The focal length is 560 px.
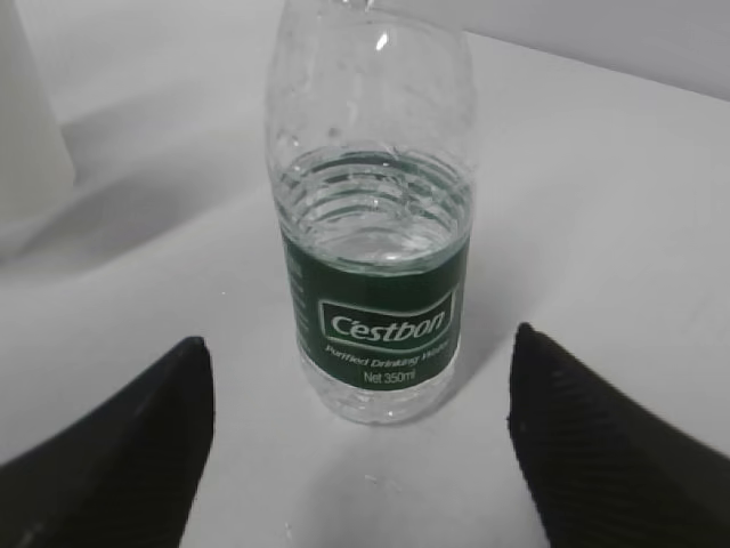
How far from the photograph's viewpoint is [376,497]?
0.620 ft

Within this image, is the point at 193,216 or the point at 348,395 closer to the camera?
the point at 348,395

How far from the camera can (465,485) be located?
191mm

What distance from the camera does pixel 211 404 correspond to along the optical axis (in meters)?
0.12

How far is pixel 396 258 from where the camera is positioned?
0.15 metres

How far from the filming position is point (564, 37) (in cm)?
45.4

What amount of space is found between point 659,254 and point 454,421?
142 millimetres

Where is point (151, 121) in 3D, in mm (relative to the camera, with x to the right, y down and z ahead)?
(-156, -95, 405)

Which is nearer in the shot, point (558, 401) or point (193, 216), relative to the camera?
point (558, 401)

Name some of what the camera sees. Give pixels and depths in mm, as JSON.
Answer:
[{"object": "green label", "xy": [376, 301], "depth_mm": 157}]

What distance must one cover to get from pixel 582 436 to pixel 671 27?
405 millimetres

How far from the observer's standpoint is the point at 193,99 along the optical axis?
1.408 ft

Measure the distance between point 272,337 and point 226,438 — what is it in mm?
50

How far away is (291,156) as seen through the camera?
0.36 m

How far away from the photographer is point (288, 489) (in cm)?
19.3

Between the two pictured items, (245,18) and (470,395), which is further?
(245,18)

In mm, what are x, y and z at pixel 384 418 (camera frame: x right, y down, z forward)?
(6, 59, 200)
